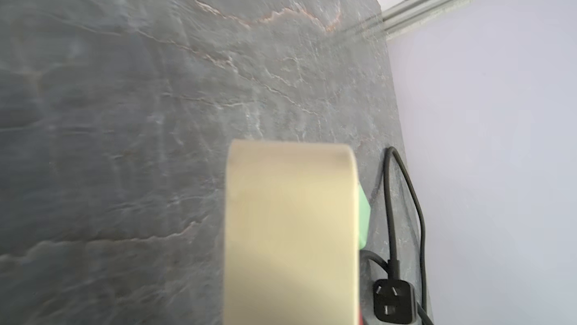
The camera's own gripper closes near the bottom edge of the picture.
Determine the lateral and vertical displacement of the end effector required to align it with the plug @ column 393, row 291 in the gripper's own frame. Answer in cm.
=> 9.5 to the right / 11.3 down
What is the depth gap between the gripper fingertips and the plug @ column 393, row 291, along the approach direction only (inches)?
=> 4.3
